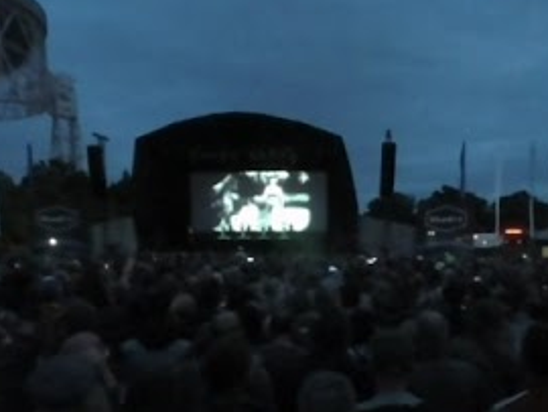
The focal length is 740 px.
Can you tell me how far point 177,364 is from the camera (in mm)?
2532

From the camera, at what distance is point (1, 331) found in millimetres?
4406

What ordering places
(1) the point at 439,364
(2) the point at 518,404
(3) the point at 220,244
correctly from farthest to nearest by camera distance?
1. (3) the point at 220,244
2. (1) the point at 439,364
3. (2) the point at 518,404

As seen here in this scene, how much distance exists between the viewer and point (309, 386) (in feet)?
8.03

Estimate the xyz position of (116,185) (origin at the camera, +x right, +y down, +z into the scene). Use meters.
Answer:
(-12.76, -1.51, 61.77)

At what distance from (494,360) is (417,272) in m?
7.16

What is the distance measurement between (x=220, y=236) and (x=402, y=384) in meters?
14.7

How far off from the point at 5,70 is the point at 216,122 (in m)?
53.6

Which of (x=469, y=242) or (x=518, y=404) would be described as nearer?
(x=518, y=404)

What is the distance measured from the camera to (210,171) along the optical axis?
1748 centimetres

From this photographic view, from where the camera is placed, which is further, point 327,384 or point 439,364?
point 439,364

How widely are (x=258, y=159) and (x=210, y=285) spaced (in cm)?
1058

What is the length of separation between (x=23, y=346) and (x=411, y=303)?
365 centimetres

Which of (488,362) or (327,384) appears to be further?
(488,362)

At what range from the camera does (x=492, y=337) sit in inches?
192

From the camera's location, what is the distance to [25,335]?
5188mm

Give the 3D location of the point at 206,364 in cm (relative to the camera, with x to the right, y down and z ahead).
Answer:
(-32, 75, 343)

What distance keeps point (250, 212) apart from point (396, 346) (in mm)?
14737

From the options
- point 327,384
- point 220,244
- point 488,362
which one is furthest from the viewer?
point 220,244

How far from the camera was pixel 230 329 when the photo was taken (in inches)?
173

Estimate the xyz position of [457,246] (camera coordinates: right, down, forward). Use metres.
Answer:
(7.49, 1.65, 29.68)

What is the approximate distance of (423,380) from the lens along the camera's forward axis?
12.1 feet

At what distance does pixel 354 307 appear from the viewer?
6482 mm
